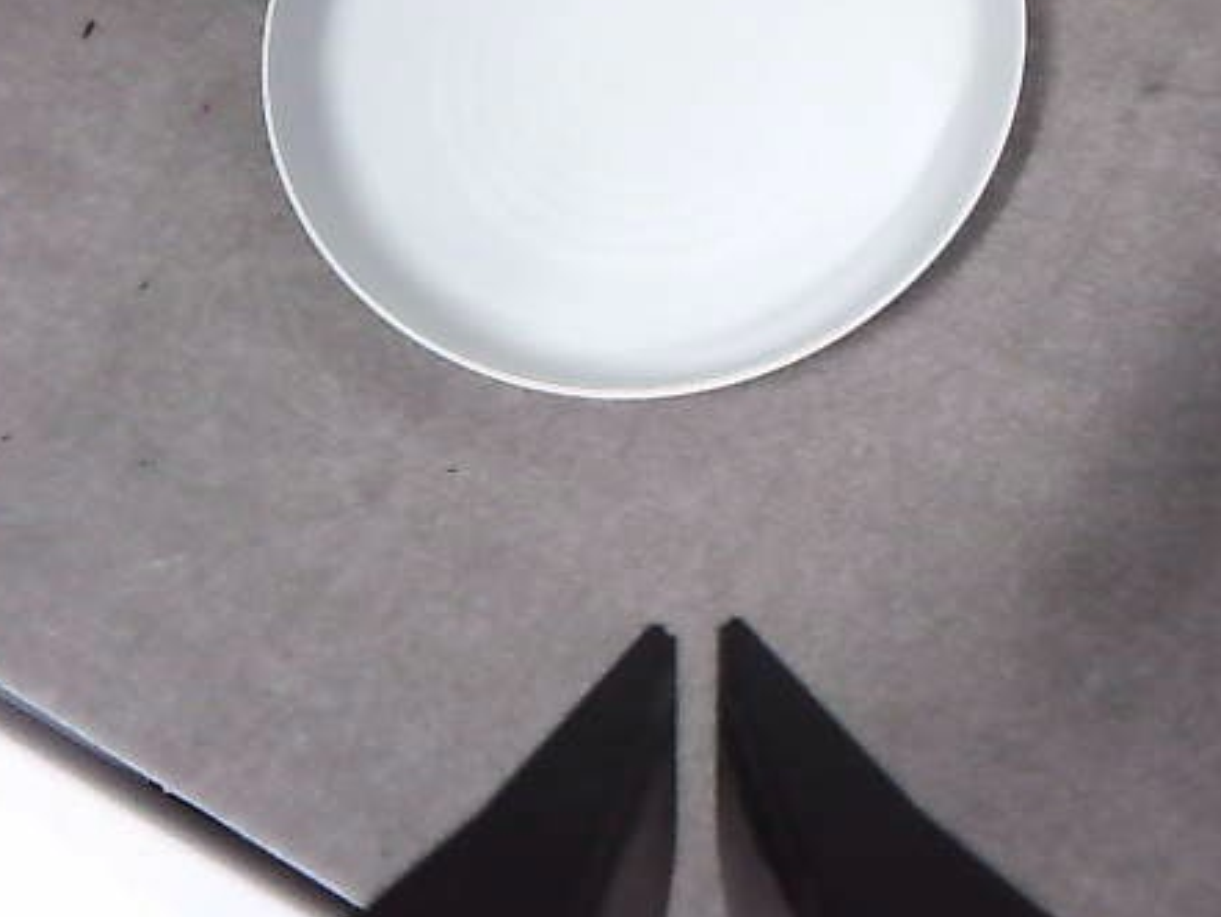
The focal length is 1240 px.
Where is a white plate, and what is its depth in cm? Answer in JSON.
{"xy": [647, 23], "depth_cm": 32.1}
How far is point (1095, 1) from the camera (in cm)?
31.4
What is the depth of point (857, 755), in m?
0.094
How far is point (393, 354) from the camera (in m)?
0.308
